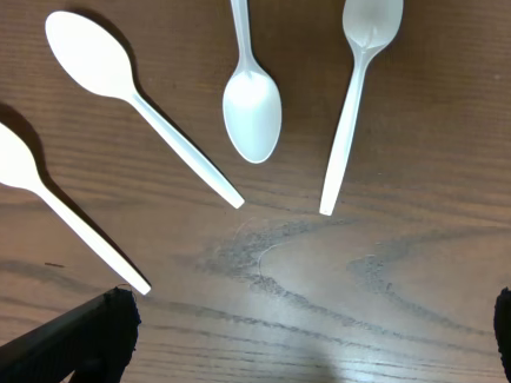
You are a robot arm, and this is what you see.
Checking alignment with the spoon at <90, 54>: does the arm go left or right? Left.
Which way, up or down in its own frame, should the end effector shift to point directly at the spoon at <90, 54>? Up.
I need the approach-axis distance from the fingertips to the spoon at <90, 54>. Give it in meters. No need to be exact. 0.18 meters.
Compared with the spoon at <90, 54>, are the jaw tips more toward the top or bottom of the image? Bottom.
